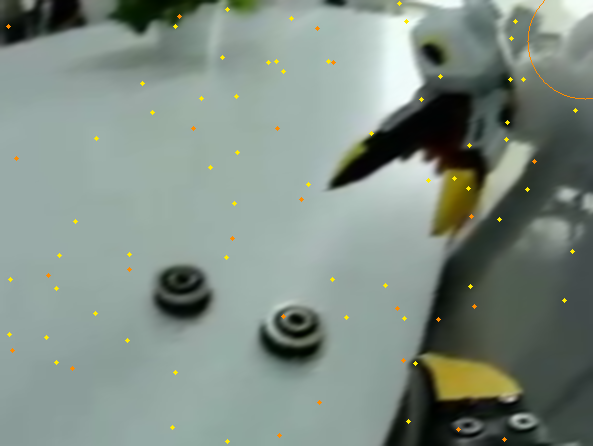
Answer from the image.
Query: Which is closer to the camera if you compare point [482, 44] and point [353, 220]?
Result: Point [482, 44]
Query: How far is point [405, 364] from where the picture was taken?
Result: ~11.8 inches
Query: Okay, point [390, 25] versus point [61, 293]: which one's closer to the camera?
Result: Point [61, 293]
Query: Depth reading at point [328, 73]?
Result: ~34.6 inches
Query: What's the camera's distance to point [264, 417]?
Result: ~10.0 inches
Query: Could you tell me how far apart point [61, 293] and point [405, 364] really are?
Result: ~10.4 inches
